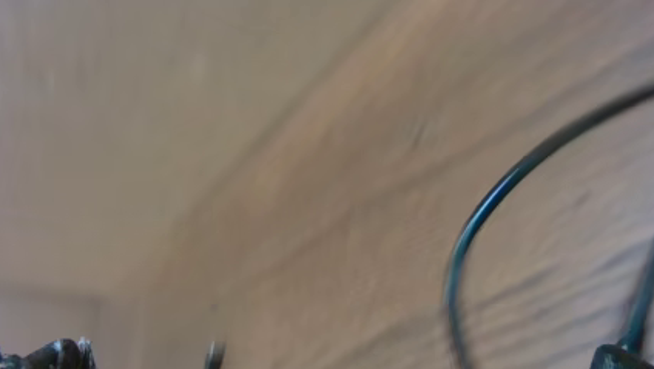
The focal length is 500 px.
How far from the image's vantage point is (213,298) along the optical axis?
583mm

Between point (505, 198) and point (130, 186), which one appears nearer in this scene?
point (505, 198)

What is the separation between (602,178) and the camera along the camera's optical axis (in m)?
0.230

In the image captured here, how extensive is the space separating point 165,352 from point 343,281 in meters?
0.407

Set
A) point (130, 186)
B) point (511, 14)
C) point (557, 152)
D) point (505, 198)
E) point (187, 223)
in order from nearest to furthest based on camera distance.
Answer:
1. point (557, 152)
2. point (505, 198)
3. point (511, 14)
4. point (130, 186)
5. point (187, 223)

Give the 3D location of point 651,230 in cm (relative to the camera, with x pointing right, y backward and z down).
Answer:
(13.9, -20.7, 2.0)

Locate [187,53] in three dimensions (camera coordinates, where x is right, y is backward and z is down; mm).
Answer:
(-129, -468, -122)

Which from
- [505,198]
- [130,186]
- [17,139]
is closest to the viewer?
[505,198]

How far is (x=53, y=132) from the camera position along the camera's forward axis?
569mm

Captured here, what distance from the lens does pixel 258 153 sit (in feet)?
1.894

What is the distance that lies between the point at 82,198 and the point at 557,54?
0.647 m

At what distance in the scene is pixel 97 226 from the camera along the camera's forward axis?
0.783 m

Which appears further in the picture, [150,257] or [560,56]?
[150,257]

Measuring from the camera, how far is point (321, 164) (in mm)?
452

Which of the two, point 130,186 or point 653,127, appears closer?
point 653,127

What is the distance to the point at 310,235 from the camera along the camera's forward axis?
43.9 cm

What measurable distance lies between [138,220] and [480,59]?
0.608 m

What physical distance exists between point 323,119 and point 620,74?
0.906 ft

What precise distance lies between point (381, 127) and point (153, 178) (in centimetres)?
38.7

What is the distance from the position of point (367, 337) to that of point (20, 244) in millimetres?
730

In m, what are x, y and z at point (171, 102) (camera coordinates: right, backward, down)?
(-0.161, -0.528, -0.085)

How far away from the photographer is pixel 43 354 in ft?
0.275

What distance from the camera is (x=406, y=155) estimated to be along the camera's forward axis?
1.168 feet
